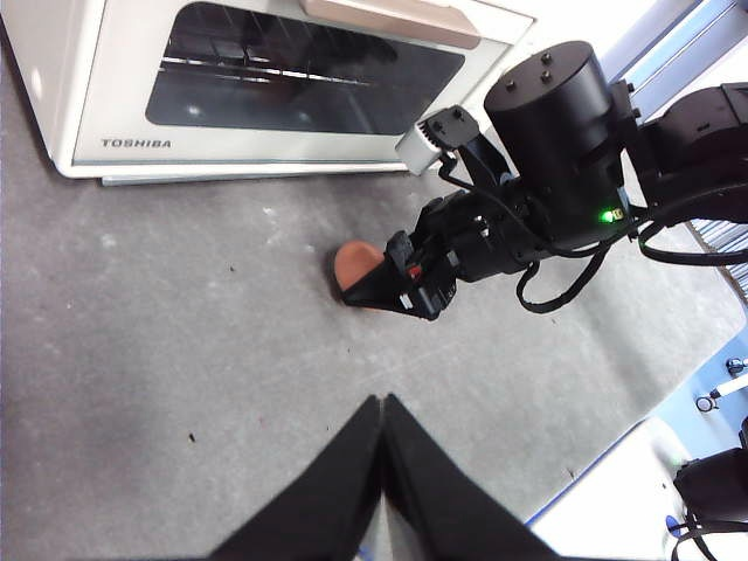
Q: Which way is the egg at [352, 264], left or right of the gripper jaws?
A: left
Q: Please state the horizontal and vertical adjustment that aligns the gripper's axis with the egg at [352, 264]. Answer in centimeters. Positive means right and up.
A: -2.5, -6.0
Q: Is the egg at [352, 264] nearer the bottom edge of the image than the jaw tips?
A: no
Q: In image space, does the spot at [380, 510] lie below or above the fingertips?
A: below
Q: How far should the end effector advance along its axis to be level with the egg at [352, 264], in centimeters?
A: 28.1
